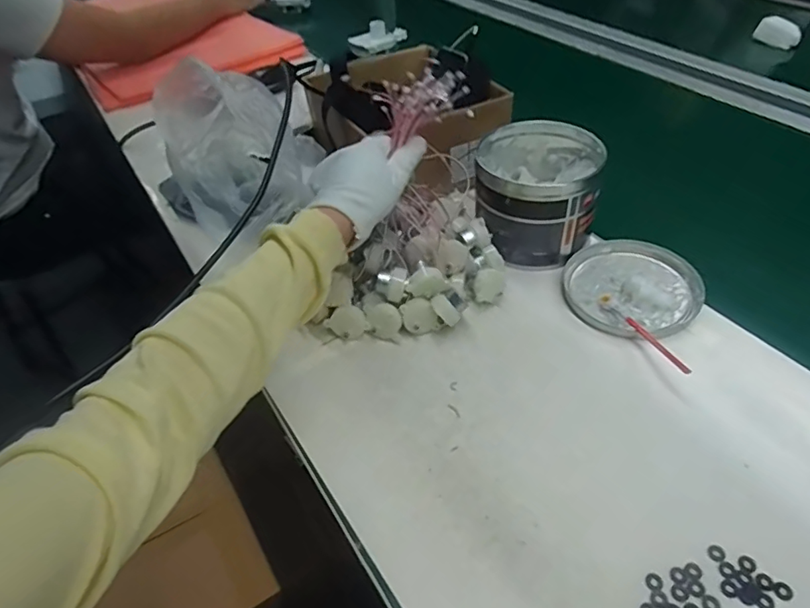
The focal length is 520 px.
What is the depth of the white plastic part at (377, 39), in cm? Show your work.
Edge pixels: (348, 42), (407, 35)
Physical size ≈ 11.6 cm
Size in the image = √((407 - 348)² + (42 - 35)²) = 59 px
Depth = focal length × physical size / size in the image = 520 × 11.6 / 59 = 102.2 cm
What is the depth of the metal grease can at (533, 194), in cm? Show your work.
Edge pixels: (540, 119), (540, 268)
Physical size ≈ 15.9 cm
Size in the image = 268 - 119 = 149 px
Depth = focal length × physical size / size in the image = 520 × 15.9 / 149 = 55.5 cm
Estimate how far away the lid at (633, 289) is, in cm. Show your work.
Edge pixels: (561, 289), (705, 289)
Physical size ≈ 14.3 cm
Size in the image = 705 - 561 = 144 px
Depth = focal length × physical size / size in the image = 520 × 14.3 / 144 = 51.6 cm
